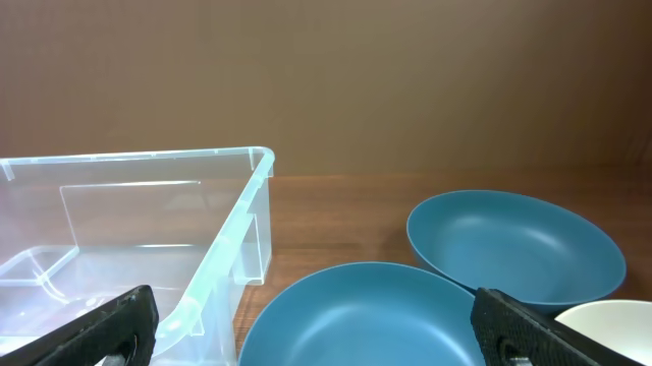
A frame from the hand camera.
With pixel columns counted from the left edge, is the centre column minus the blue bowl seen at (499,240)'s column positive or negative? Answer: Negative
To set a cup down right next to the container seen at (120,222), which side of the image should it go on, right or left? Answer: Left
